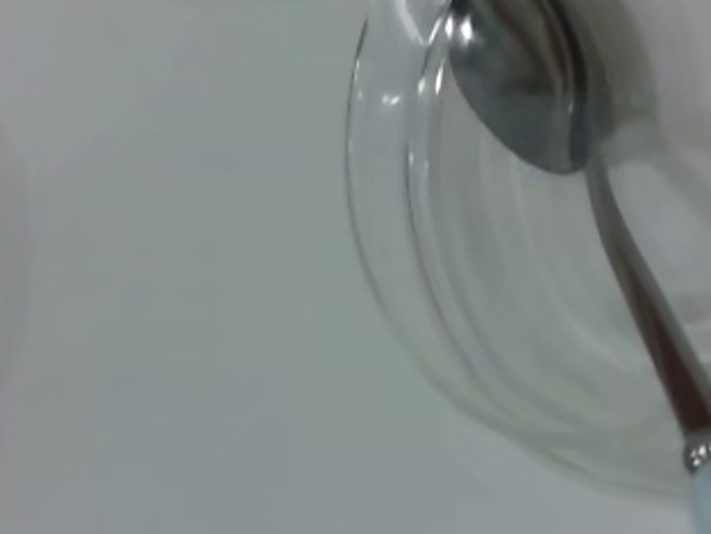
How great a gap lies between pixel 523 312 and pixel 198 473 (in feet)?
0.296

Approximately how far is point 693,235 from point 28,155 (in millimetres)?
176

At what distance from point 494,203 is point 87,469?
132mm

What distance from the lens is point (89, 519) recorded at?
295 millimetres

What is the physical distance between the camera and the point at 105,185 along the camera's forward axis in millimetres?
284

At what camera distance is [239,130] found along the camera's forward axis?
0.248 meters

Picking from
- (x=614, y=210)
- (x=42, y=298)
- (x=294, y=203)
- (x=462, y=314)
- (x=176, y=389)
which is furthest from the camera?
(x=42, y=298)

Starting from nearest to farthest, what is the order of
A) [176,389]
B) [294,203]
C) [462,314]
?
[462,314] → [294,203] → [176,389]

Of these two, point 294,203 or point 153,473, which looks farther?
point 153,473

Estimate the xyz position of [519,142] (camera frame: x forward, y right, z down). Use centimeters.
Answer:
(19.0, 2.2, -1.7)

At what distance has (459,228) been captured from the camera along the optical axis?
20.8cm

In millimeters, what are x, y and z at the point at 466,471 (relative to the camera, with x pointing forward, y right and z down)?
(208, 17, 31)

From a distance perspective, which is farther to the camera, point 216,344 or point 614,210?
point 216,344

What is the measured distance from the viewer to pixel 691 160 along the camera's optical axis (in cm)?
17.7

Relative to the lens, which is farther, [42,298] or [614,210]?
[42,298]

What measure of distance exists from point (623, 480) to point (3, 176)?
18.4 centimetres

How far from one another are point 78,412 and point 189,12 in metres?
0.092

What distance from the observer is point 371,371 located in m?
0.224

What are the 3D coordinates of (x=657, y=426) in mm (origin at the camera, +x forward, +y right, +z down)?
(182, 39, 21)

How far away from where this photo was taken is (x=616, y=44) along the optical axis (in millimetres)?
185

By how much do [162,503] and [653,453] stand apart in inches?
4.78

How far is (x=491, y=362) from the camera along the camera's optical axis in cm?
20.4

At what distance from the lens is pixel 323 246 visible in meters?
0.232
